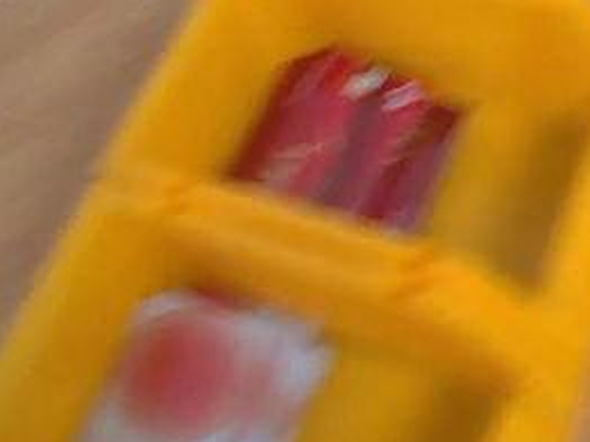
Could you estimate how far point [14, 347] is from the camera?
297 mm

Of point [411, 202] and point [563, 354], which lies nearer to the camera?
point [563, 354]

Estimate the true distance between point [280, 307] and point [14, 347].
96 mm

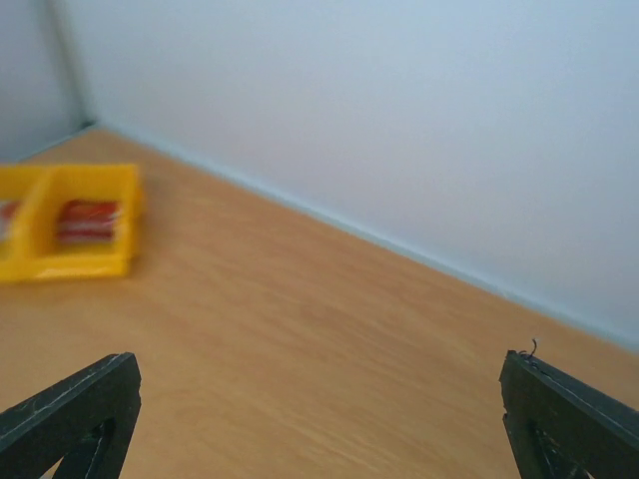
Could you estimate how far point [170, 227] is from the camera?
613 mm

Of point [540, 186] and point [406, 265], which lies nearer to the camera?
point [540, 186]

Estimate the true distance between point [216, 104] and point [540, 186].
507 mm

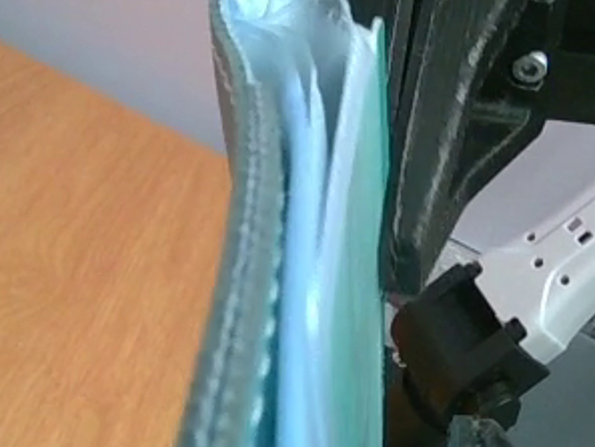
Could you estimate how far point [289, 111] is from the camera?
80 mm

Of point [567, 395] and point [109, 427], which lies nearer to the camera?
point [109, 427]

Estimate the true distance between point [505, 211] and point [515, 321].
370 mm

